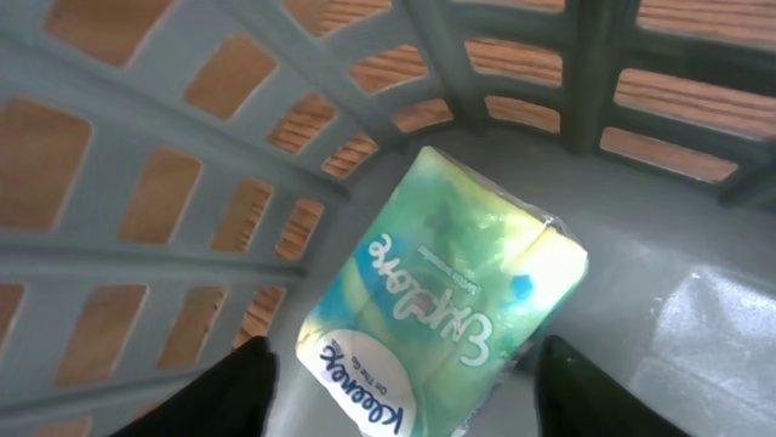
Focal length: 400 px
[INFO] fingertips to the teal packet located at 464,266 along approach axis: 1.5 centimetres
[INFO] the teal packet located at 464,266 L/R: right
